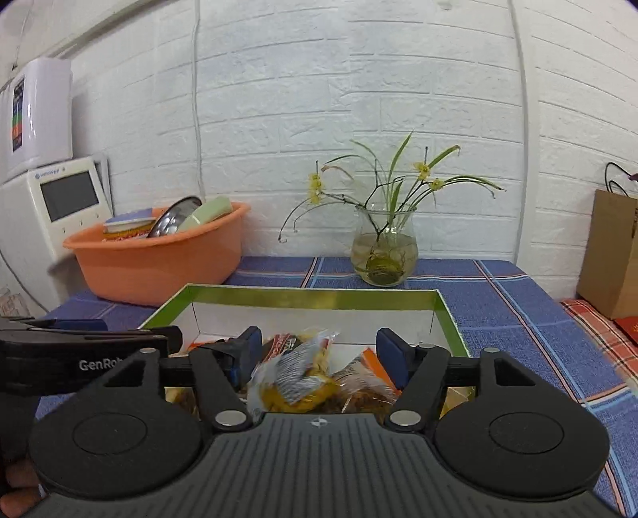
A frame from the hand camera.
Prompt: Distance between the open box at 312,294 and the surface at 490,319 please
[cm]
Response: 23.8

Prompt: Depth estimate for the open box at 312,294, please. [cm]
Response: 29.6

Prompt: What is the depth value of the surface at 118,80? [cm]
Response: 50.2

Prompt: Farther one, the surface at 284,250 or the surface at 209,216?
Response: surface at 284,250

